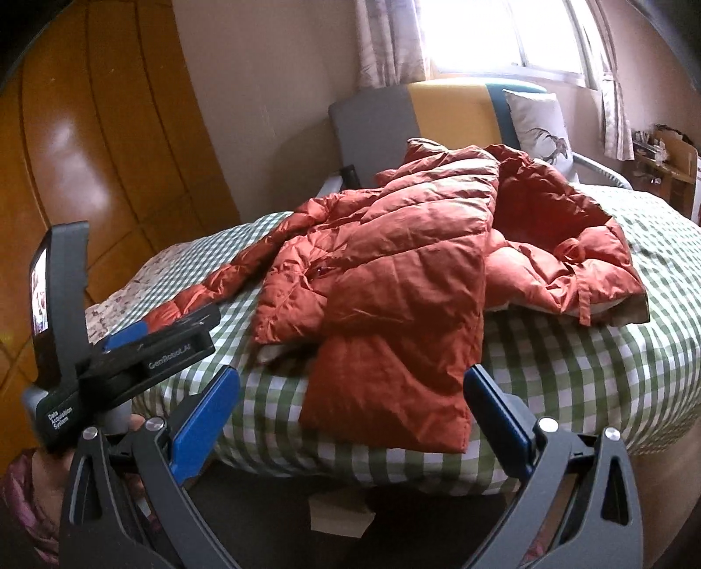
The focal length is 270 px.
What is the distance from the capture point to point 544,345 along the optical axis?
186 mm

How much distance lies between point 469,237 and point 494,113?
1.136 meters

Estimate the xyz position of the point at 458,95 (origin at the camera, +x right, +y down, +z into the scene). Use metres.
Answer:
(0.468, -0.847, 0.860)

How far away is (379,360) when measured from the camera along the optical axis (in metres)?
0.175

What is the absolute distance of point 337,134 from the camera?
104.2 cm

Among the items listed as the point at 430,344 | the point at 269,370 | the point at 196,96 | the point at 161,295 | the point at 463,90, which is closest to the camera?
the point at 430,344

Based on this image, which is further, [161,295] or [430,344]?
[161,295]

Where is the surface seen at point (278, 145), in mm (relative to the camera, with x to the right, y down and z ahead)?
(-387, -795, 1274)

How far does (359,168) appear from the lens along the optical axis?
107.7cm

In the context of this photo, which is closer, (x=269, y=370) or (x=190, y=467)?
(x=190, y=467)

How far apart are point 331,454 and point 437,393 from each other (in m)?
0.100

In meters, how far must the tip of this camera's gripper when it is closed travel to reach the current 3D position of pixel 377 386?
0.047

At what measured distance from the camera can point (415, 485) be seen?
0.170 metres

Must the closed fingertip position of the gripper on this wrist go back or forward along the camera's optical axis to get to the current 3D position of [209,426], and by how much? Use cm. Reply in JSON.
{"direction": "back", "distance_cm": 4.9}

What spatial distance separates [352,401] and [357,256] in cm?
12.6

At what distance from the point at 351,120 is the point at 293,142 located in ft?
1.309

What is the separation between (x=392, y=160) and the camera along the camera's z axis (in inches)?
40.83

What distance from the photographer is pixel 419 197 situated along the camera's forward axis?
246 mm

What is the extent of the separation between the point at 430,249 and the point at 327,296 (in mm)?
110

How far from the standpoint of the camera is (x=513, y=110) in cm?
77.3

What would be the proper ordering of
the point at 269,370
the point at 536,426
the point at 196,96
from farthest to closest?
the point at 196,96
the point at 269,370
the point at 536,426

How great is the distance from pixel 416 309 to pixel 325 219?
0.314 metres

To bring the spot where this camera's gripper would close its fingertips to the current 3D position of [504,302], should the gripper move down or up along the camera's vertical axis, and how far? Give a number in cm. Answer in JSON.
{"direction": "up", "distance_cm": 2.9}

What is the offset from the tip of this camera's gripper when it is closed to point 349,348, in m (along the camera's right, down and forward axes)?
(-0.001, 0.005, 0.063)

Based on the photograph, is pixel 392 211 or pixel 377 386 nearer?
pixel 377 386

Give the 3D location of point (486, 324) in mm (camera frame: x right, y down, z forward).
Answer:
(128, 31, 227)

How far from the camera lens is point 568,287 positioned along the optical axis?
144mm
